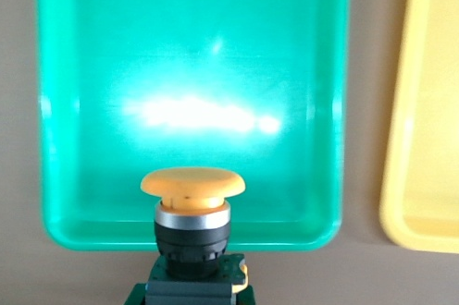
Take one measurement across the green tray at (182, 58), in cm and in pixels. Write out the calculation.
Real size ≈ 25.2 cm
Edges: (40, 101), (343, 101)
Size in pixels = 343 - 40 = 303 px
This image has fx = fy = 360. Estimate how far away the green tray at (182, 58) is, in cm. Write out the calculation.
Distance from the camera = focal length · real size / size in pixels = 360 · 25.2 / 303 = 29.9 cm
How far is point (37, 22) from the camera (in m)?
0.31
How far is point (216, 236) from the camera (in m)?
0.14
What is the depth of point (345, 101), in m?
0.32
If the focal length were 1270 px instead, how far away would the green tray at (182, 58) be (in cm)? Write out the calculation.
Distance from the camera = focal length · real size / size in pixels = 1270 · 25.2 / 303 = 105.6 cm
